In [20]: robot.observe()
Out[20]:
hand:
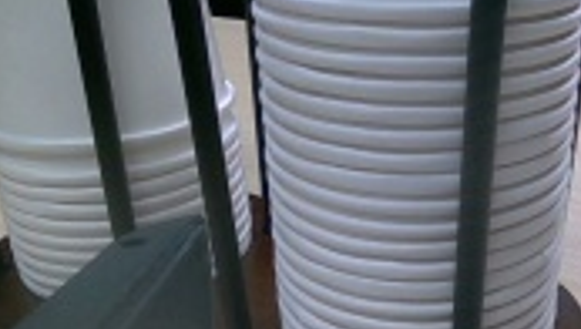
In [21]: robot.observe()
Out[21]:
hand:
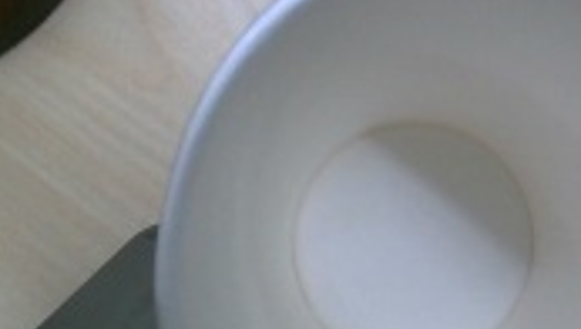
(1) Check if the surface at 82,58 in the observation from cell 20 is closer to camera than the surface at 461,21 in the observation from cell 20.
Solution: No
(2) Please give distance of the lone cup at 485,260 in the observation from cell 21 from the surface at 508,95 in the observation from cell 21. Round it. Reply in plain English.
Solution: The estimated distance from the surface at 508,95 in the observation from cell 21 to the lone cup at 485,260 in the observation from cell 21 is 4 cm.
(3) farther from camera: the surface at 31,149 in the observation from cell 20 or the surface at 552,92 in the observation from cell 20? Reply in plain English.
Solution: Of the surface at 31,149 in the observation from cell 20 and the surface at 552,92 in the observation from cell 20, the one farther from the camera is the surface at 31,149 in the observation from cell 20.
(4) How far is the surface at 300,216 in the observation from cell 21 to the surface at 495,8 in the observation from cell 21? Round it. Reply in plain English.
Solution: The distance of the surface at 300,216 in the observation from cell 21 from the surface at 495,8 in the observation from cell 21 is about 7 cm.
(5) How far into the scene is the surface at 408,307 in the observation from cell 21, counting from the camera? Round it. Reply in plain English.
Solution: Relative to the camera, the surface at 408,307 in the observation from cell 21 sits at a depth of 14 cm.
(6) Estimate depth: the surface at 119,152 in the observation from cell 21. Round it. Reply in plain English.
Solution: The distance from the camera to the surface at 119,152 in the observation from cell 21 is 17 cm.
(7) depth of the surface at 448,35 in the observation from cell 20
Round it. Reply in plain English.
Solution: Looking through the camera, the surface at 448,35 in the observation from cell 20 is about 13 cm away.
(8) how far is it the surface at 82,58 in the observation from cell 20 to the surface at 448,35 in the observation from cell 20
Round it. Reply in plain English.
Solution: The surface at 448,35 in the observation from cell 20 lies at a distance from the surface at 82,58 in the observation from cell 20 of about 10 cm.
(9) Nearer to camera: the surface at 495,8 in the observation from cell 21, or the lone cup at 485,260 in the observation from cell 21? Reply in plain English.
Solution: Comparing how far the surface at 495,8 in the observation from cell 21 and the lone cup at 485,260 in the observation from cell 21 are from the camera, the nearer is the surface at 495,8 in the observation from cell 21.
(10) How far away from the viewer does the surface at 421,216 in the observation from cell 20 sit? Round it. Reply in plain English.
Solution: The camera's distance to the surface at 421,216 in the observation from cell 20 comes out to 15 cm.
